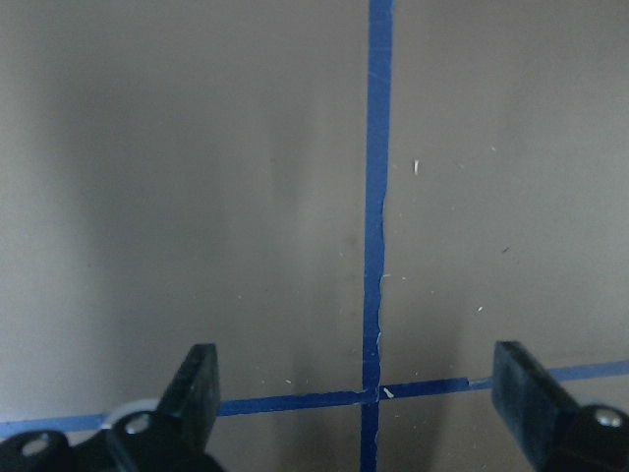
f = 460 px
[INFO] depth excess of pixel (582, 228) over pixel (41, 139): 0.04 meters.
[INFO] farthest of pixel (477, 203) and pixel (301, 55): Pixel (477, 203).
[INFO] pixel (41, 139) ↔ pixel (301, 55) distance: 0.11 meters.
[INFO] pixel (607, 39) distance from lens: 0.20 meters.
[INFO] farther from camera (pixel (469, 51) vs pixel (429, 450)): Pixel (429, 450).
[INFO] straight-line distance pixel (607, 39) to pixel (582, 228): 0.09 meters.
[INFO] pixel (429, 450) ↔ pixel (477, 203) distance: 0.15 meters.
